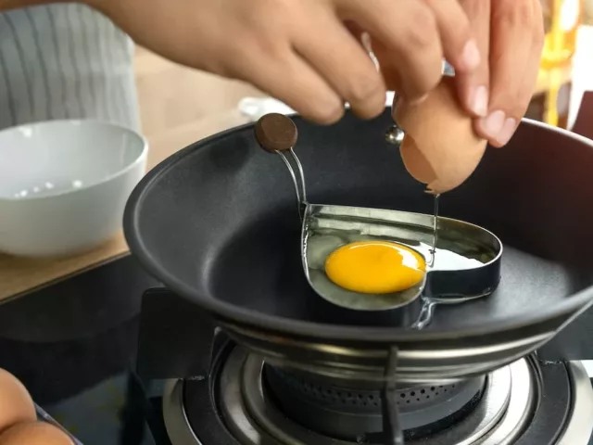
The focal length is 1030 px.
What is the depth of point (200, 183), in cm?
50.3
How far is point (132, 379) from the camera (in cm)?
49.5
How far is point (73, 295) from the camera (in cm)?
55.3
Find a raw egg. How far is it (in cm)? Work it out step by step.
Pixel: (438, 139)
Edges: (429, 93), (450, 189)
Apparent size = √((450 − 429)² + (189 − 93)²) = 98 px
Actual size ≈ 4.3 cm
Depth = focal length × actual size ÷ apparent size = 1030 × 4.3 ÷ 98 = 45.2 cm
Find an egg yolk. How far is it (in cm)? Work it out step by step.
Pixel: (375, 267)
Edges: (325, 266), (425, 268)
Apparent size = √((425 − 325)² + (268 − 266)²) = 100 px
Actual size ≈ 4.7 cm
Depth = focal length × actual size ÷ apparent size = 1030 × 4.7 ÷ 100 = 48.4 cm
